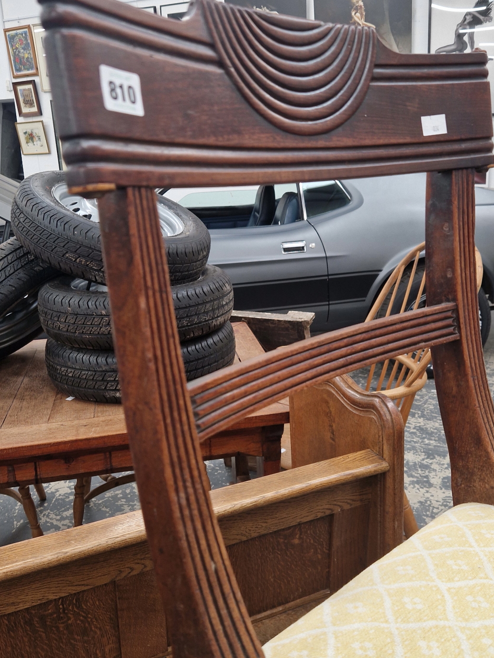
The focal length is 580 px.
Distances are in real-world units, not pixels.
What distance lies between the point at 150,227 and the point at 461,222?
44 centimetres

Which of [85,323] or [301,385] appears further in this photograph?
[85,323]

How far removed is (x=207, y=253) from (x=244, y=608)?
1.24m

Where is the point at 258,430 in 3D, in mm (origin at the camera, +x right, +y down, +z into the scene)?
(30, 255, 1457)

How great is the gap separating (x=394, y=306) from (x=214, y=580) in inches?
109

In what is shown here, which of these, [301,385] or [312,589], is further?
[312,589]

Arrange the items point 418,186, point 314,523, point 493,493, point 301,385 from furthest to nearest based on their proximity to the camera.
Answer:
point 418,186 > point 314,523 > point 493,493 > point 301,385

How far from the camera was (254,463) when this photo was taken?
87.7 inches

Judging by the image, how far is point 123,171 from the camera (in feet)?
1.43

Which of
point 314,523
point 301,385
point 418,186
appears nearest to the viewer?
point 301,385

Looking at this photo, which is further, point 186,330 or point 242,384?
point 186,330

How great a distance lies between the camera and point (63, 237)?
1.50m

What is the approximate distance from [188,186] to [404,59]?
0.32 meters

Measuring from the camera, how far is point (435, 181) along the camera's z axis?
717mm

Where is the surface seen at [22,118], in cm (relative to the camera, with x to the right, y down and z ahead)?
(-268, -253, 704)

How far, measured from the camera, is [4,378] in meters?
1.74

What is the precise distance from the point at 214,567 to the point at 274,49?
0.47 m

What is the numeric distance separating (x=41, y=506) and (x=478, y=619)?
6.40 ft

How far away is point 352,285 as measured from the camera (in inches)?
117

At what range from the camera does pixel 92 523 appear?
844mm

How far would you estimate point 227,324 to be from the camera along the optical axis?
1.66 metres

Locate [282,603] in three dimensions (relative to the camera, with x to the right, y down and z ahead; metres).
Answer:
(0.06, 0.48, 1.02)

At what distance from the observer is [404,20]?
4.50 meters
